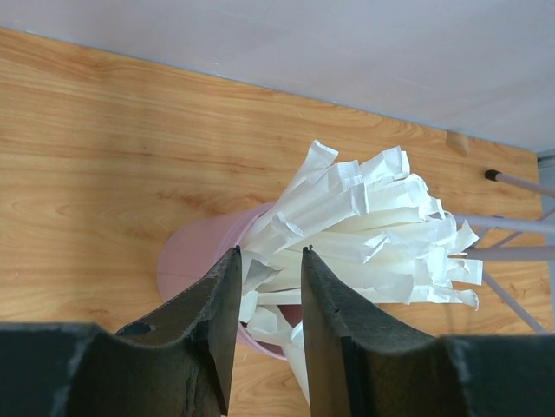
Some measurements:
<question>Determine the distance from the point at [337, 356] to the point at [504, 157]. I need it in mm.</question>
<answer>Approx. 772 mm.</answer>
<question>Determine the distance from the point at [551, 274] to the point at [319, 100]. I need it in mm.</question>
<answer>Approx. 669 mm.</answer>
<question>dist the point at [324, 274] to the point at [86, 206]? I need it in mm.</question>
<answer>Approx. 275 mm.</answer>
<question>hey which is further back, the point at [504, 157] or the point at [77, 67]</question>
<answer>The point at [504, 157].</answer>
<question>Check if the point at [551, 274] is closer to camera than the point at [324, 274]. True or false?</question>
<answer>False.</answer>
<question>Which object lies further away from the lens, the point at [319, 100] or the point at [337, 356]?</question>
<answer>The point at [319, 100].</answer>
